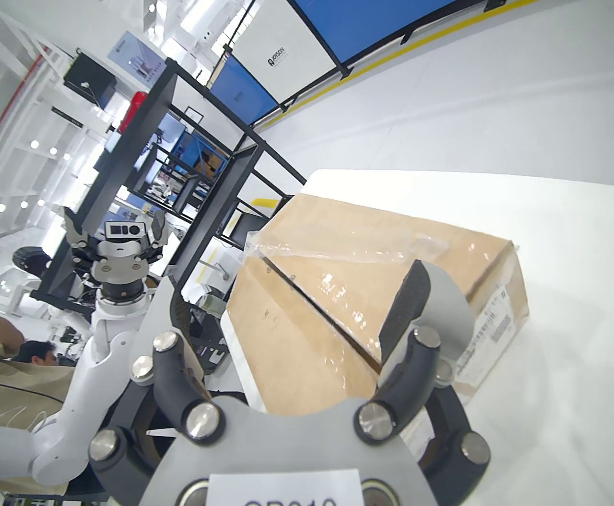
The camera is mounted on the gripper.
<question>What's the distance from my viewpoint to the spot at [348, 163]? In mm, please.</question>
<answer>1599 millimeters</answer>
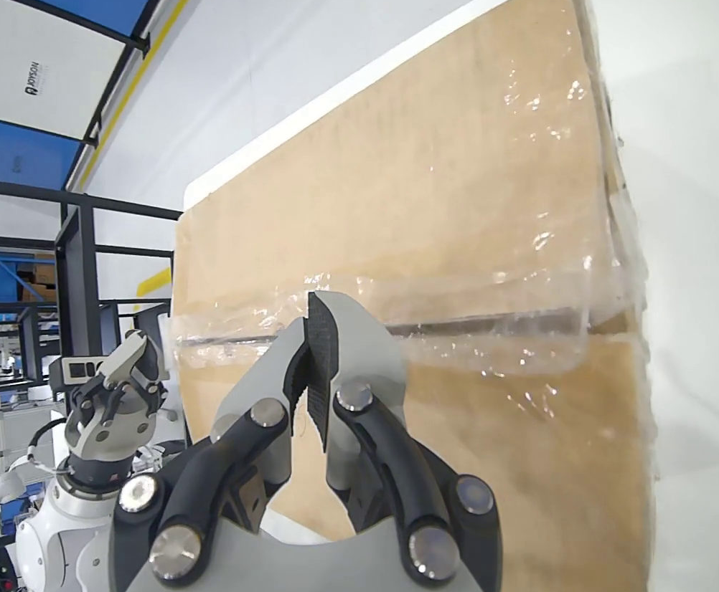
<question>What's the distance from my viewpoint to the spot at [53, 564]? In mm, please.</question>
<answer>267 millimeters</answer>
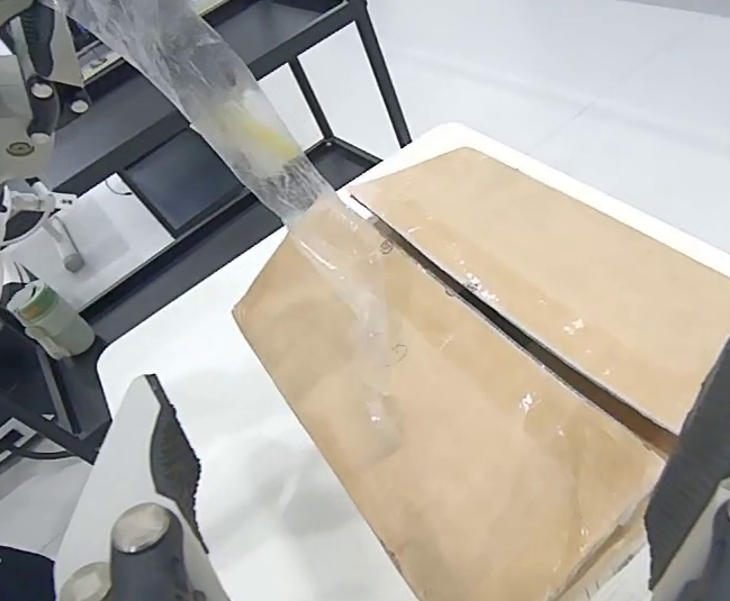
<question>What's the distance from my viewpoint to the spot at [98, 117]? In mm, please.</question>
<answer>916 millimeters</answer>
